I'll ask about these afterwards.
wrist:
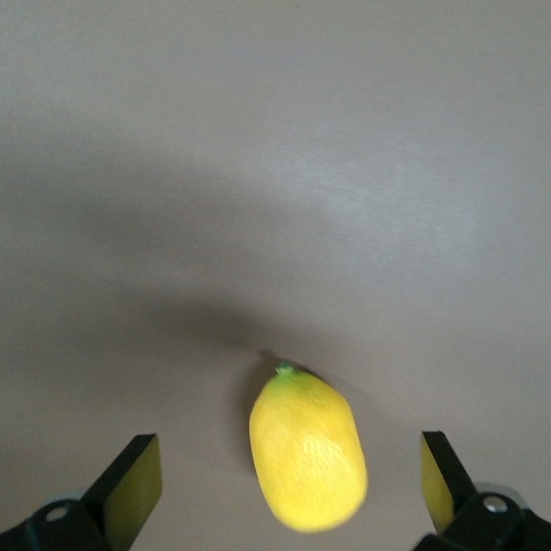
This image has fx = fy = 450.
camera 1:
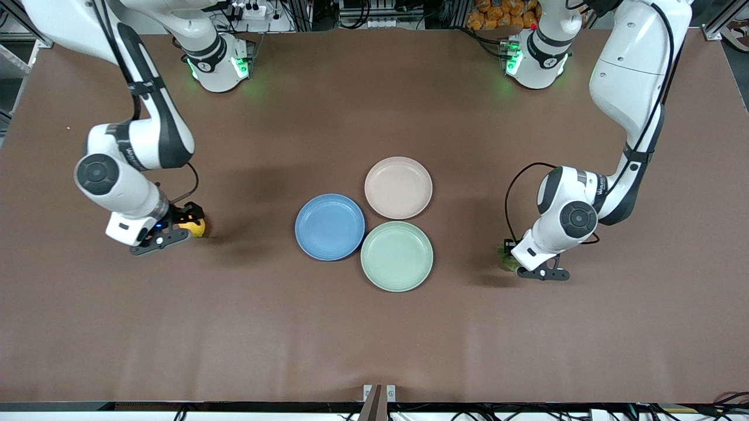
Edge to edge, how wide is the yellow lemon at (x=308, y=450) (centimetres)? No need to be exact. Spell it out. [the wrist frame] Six centimetres
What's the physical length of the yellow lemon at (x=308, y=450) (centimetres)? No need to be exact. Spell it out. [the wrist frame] Nine centimetres
